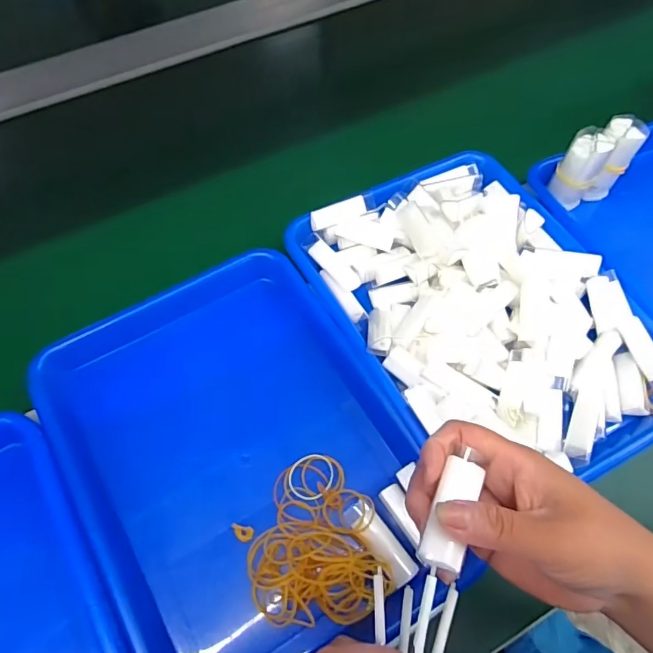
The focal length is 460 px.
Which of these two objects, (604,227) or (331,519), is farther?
(604,227)

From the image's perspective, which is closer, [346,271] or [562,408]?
[562,408]

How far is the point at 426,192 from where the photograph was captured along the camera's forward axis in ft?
1.536

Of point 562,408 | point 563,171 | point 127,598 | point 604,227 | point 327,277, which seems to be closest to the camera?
point 127,598

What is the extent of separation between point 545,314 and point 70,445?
0.404 metres

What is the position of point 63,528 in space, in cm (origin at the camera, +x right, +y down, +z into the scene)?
(-18.9, 14.5, 31.1)

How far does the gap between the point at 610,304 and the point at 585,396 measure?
9.3 centimetres

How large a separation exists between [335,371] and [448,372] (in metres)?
0.099

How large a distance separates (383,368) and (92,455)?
0.247 metres

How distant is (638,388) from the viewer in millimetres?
396

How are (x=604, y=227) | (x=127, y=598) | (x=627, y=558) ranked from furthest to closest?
(x=604, y=227)
(x=127, y=598)
(x=627, y=558)

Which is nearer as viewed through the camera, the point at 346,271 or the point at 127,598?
the point at 127,598

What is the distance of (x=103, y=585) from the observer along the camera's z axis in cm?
29.7

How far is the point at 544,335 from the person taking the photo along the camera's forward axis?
0.395 m

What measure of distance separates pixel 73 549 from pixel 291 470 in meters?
0.166

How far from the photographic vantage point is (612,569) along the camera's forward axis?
20.7cm

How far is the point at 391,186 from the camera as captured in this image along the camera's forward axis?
47.4cm

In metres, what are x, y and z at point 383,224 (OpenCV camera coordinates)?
(0.053, -0.095, 0.454)

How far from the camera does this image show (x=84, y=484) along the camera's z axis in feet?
1.092

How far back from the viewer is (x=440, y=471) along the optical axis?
237mm

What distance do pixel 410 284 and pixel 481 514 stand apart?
0.863 ft

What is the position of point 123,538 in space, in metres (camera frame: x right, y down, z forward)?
(-0.152, 0.159, 0.326)

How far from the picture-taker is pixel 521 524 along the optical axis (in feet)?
0.686
